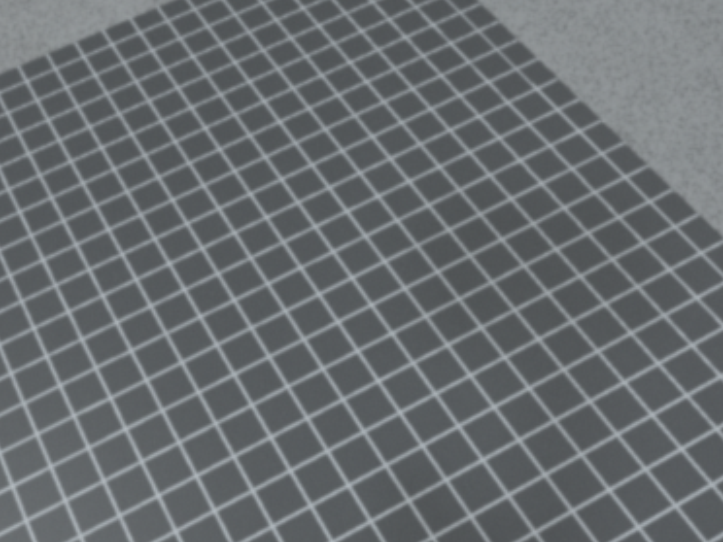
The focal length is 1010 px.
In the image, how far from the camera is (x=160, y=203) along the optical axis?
1.330 feet

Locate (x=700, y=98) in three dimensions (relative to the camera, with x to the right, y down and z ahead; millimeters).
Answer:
(447, -229, 1394)

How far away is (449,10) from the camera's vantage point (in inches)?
18.29

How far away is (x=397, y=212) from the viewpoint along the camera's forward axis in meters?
0.40

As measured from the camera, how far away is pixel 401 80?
0.44 metres

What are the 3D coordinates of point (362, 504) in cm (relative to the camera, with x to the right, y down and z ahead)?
(0.0, 7.6, 33.1)

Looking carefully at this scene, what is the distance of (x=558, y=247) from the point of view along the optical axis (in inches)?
15.26

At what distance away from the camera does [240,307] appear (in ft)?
1.23

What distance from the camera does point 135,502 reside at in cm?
33.2

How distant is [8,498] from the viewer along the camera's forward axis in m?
0.33

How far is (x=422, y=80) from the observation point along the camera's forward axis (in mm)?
440
